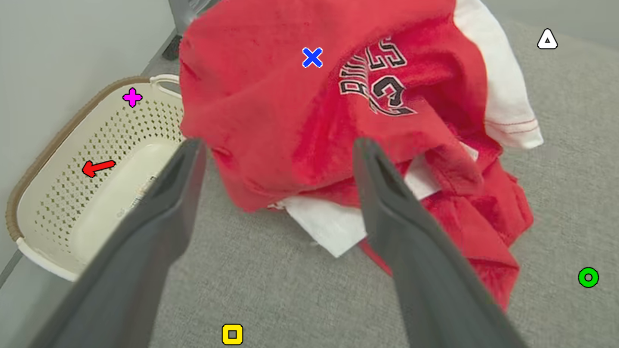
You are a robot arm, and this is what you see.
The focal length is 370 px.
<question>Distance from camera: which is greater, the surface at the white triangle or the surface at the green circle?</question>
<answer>surface at the white triangle</answer>
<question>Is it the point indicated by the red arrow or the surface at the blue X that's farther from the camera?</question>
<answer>point indicated by the red arrow</answer>
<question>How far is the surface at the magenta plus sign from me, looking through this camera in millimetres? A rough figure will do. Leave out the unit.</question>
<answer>582</answer>
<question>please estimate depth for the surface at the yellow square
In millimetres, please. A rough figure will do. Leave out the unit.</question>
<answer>221</answer>
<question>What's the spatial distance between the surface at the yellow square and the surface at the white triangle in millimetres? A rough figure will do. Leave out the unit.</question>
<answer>385</answer>
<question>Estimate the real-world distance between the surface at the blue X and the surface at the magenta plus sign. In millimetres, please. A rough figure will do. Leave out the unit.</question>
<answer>507</answer>
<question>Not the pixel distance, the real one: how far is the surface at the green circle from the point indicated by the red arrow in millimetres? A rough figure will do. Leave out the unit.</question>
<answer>598</answer>
